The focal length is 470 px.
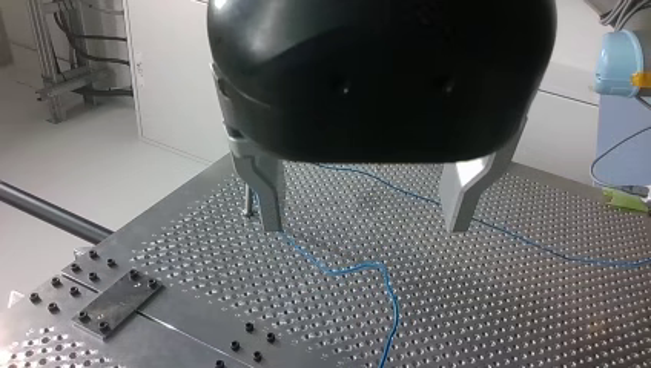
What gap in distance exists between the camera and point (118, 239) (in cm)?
65.9

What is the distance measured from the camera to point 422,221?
799 millimetres

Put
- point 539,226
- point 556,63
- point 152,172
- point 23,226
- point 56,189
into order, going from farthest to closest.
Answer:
point 152,172, point 56,189, point 23,226, point 556,63, point 539,226

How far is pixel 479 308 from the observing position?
649mm

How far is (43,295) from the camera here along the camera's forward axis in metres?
0.56

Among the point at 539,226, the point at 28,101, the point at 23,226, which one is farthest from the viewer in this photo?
the point at 28,101

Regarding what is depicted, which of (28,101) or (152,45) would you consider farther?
(28,101)

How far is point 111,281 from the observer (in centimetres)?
59.5

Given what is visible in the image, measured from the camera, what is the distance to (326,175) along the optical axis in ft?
2.87

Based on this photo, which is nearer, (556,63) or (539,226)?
(539,226)

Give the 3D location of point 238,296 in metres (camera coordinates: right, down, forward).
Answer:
(-0.119, 0.127, 0.605)

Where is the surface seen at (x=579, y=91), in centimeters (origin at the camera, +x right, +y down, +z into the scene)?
(71.3, -30.8, 134.3)

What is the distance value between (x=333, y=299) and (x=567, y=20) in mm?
1200

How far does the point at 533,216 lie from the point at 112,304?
0.70 metres

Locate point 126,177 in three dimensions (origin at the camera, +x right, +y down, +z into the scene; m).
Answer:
(-0.834, -0.088, 1.913)

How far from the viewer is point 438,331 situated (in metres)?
0.60

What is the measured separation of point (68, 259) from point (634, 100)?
5.926 ft

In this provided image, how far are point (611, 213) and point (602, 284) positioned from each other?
240 millimetres

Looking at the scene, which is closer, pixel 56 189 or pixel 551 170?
pixel 551 170

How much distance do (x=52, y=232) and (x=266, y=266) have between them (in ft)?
4.40

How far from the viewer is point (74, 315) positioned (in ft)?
1.79

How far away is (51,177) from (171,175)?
448 mm

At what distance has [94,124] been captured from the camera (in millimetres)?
2210
